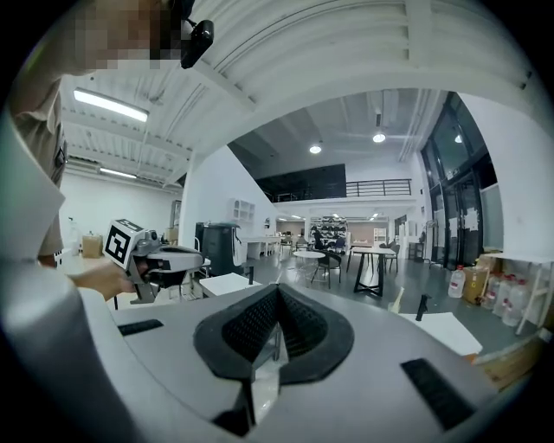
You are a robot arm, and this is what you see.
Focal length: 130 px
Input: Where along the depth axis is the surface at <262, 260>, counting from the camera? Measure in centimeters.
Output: Depth: 428.3 centimeters.
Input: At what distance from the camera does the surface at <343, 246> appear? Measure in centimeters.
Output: The depth is 592.0 centimeters.
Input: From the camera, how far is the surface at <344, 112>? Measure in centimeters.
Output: Estimated at 431.4 centimeters.
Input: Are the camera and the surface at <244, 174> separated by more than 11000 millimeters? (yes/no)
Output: No.
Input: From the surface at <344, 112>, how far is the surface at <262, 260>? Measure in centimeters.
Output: Somewhere around 685.7 centimeters.
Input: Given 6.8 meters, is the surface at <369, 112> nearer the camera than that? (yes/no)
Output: Yes.
